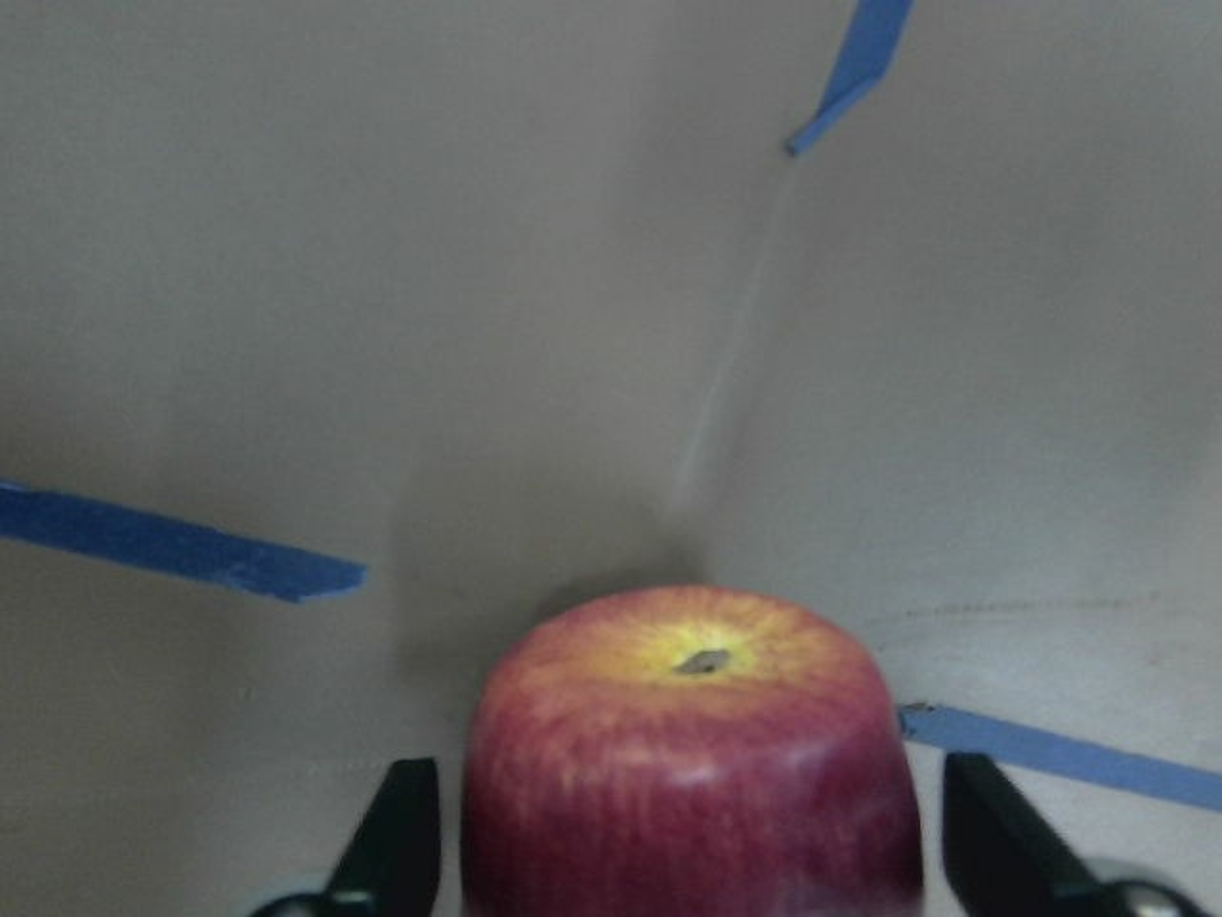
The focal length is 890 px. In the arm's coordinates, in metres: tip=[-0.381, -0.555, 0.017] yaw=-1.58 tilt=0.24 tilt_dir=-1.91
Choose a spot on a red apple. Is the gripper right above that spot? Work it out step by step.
Red apple: at (684, 753)
Spot straight below the gripper: (652, 721)
Offset right in the image ≈ -0.012 m (measured parallel to the ground, though from here the point appears right of the landing spot)
Offset up in the image ≈ 0.028 m (measured parallel to the ground, though from here the point appears below the landing spot)
Image right, in the arm's axes = (cos(yaw), sin(yaw)) = (cos(-1.58), sin(-1.58)) = (-0.009, -1.000)
Image up, in the arm's axes = (-sin(yaw), cos(yaw)) = (1.000, -0.009)
Move = offset right × image right + offset up × image up = -0.012 × (-0.009, -1.000) + 0.028 × (1.000, -0.009) = (0.028, 0.012) m
Goal = tip + move = (-0.381, -0.555) + (0.028, 0.012) = (-0.353, -0.543) m
Length of the move = √(0.028² + 0.012²) = 0.030 m
Lined up (within 0.02 m)? 0.030 ≥ 0.02, so no
